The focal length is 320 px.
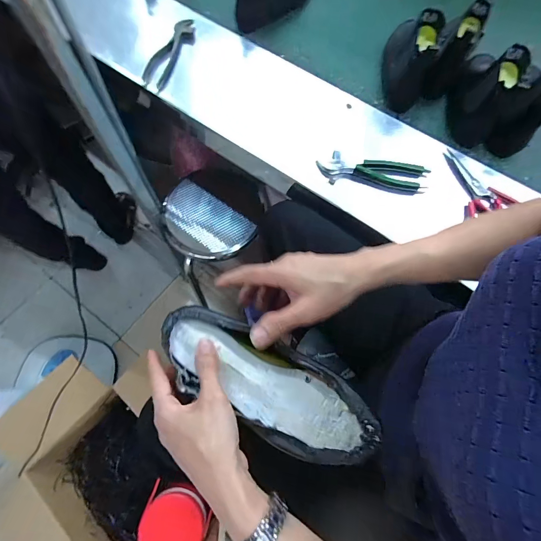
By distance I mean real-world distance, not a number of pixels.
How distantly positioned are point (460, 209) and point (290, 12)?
634 millimetres

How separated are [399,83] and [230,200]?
2.037 ft

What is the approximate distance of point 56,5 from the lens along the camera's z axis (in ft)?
1.369

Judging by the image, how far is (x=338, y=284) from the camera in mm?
292

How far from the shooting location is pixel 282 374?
314 mm

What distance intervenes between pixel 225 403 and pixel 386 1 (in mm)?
1000

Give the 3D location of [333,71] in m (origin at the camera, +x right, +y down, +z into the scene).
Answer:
(0.140, -0.441, 0.709)

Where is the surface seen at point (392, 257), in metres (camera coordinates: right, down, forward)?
(0.116, -0.012, 0.303)

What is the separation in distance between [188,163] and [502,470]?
106.0 cm

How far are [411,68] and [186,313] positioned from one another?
68.6 cm

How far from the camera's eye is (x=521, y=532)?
0.467ft

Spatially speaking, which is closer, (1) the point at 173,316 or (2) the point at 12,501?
(1) the point at 173,316

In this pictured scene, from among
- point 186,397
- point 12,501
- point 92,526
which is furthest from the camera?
point 12,501

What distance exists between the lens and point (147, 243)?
4.354ft

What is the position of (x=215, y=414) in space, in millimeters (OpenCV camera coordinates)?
(-45, 119, 264)

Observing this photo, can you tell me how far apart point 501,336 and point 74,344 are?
1299 millimetres

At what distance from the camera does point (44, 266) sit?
127.8 cm

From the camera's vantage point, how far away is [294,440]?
0.973ft

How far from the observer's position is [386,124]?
0.607 metres

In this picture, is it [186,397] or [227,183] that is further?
[227,183]

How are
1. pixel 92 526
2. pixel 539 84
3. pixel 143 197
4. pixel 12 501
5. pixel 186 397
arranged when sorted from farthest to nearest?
pixel 12 501 > pixel 92 526 > pixel 143 197 > pixel 539 84 > pixel 186 397

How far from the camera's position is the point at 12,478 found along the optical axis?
1.066 metres

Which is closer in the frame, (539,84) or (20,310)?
(539,84)
